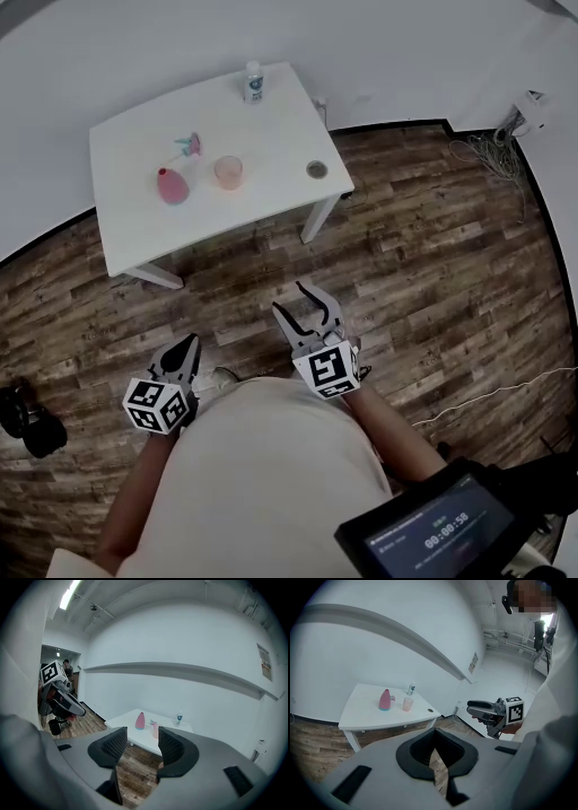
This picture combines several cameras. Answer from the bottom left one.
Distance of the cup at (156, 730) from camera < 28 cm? No
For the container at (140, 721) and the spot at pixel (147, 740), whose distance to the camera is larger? The container at (140, 721)
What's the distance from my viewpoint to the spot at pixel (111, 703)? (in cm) About 151.1 cm
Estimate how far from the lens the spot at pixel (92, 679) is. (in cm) About 201.6 cm
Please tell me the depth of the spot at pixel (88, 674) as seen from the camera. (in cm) About 222.3 cm
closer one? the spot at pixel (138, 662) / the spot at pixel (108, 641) The spot at pixel (138, 662)
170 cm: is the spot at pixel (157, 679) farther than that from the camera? No
